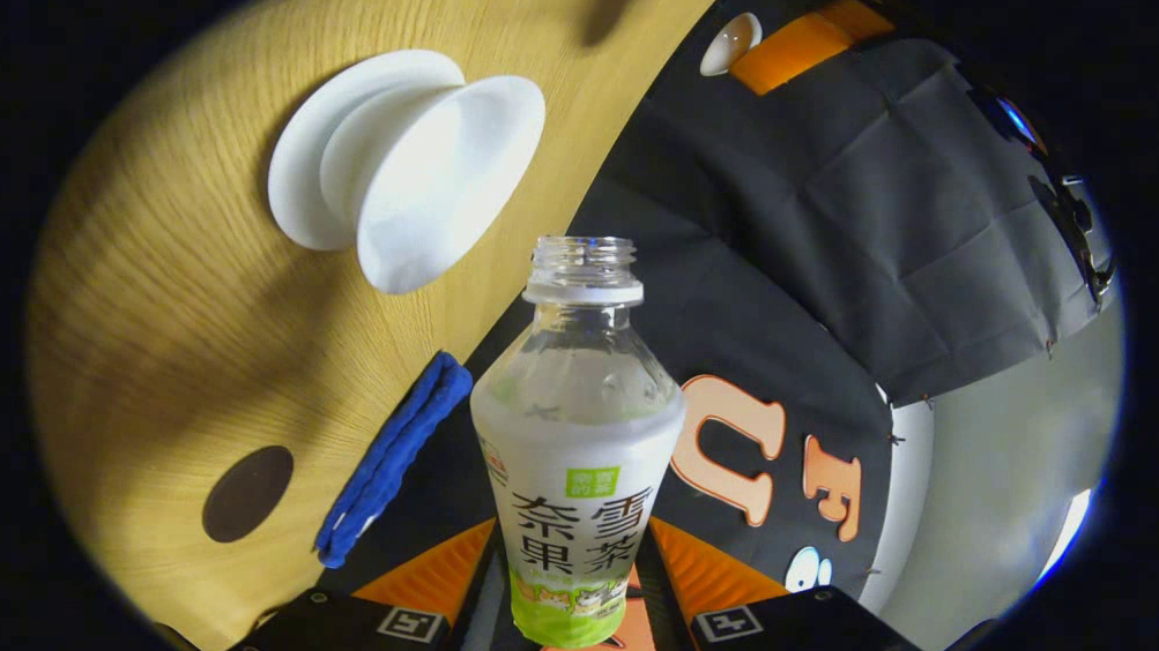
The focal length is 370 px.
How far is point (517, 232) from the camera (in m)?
0.43
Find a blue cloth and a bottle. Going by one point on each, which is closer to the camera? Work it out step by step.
Blue cloth: at (444, 382), depth ≈ 43.1 cm
Bottle: at (578, 397), depth ≈ 7.9 cm
Depths: 7.9 < 43.1
Closer: bottle
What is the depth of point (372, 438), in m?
0.36
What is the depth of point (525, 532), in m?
0.09
